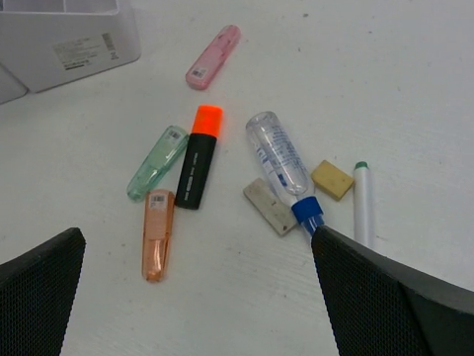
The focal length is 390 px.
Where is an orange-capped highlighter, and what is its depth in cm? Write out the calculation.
Location: (159, 201)
Edges: (153, 282), (160, 190)
Apparent size = sqrt((160 - 153)**2 + (282 - 190)**2) = 92 px
Real size ~ 8.3 cm
Distance = focal length * real size / apparent size = 390 * 8.3 / 92 = 35.2 cm
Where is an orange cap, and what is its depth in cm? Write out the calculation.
Location: (207, 122)
Edges: (195, 118), (220, 122)
Apparent size = sqrt((220 - 195)**2 + (122 - 118)**2) = 25 px
Real size ~ 2.4 cm
Distance = focal length * real size / apparent size = 390 * 2.4 / 25 = 37.4 cm
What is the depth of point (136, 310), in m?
0.34
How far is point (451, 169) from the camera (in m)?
0.33
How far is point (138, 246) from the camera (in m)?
0.36
